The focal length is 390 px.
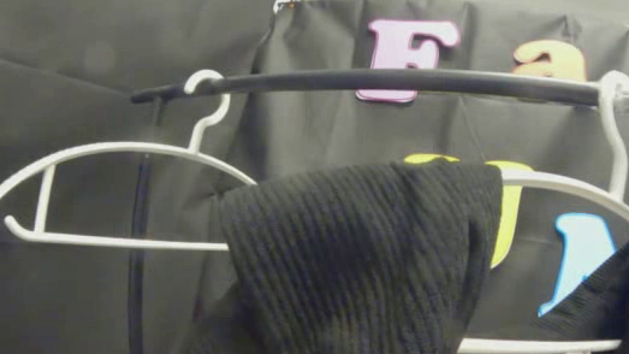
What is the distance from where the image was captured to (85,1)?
722 millimetres

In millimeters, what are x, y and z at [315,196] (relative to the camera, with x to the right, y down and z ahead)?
(0, 7, 113)

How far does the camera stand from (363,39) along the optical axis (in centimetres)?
129.0

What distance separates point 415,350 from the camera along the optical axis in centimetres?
9.1

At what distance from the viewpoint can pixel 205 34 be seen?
44.33 inches

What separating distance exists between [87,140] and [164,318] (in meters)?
0.547

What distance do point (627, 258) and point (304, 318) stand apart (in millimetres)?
265

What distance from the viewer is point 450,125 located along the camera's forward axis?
1.037 meters

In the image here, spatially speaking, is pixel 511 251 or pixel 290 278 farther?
pixel 511 251

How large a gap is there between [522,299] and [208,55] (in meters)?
1.190

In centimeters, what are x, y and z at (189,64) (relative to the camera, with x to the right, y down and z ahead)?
(-37.9, -39.1, 107.5)

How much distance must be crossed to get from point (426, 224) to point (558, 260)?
34.46 inches

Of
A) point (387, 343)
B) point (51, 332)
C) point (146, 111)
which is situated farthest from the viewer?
point (146, 111)

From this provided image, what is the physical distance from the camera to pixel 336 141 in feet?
3.817

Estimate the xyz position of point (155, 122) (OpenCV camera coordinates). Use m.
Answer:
(-0.199, -0.081, 0.449)

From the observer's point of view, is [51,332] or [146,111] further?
[146,111]

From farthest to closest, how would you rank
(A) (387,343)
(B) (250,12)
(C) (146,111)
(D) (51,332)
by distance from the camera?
(B) (250,12) > (C) (146,111) > (D) (51,332) > (A) (387,343)

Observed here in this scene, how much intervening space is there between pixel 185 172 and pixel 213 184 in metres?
0.093

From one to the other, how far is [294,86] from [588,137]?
2.983ft

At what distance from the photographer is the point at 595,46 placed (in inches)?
35.41

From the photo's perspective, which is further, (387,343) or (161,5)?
(161,5)

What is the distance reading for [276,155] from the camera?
112.2 centimetres

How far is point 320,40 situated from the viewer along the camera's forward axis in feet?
4.400
